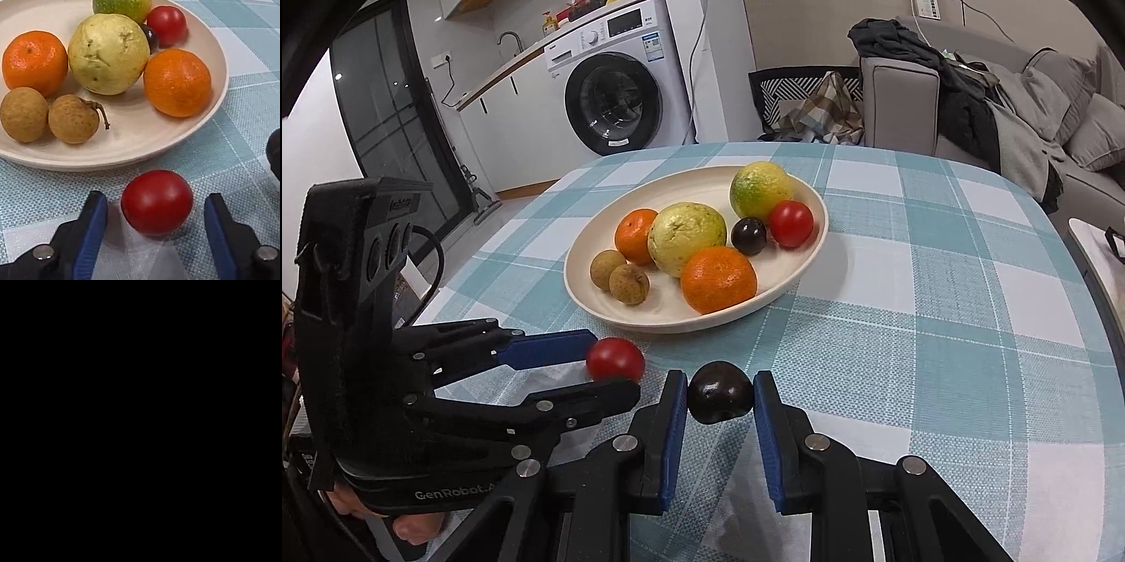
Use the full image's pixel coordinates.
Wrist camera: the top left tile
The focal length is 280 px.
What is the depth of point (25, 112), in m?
0.13
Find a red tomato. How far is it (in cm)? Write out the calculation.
Location: (156, 202)
Edges: (132, 227), (182, 177)
Size in pixels = sqrt((182 - 132)^2 + (227 - 177)^2) = 71 px
Actual size ≈ 3.0 cm
Distance = focal length * actual size / size in pixels = 280 * 3.0 / 71 = 11.8 cm
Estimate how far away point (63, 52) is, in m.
0.15
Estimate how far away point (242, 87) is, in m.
0.21
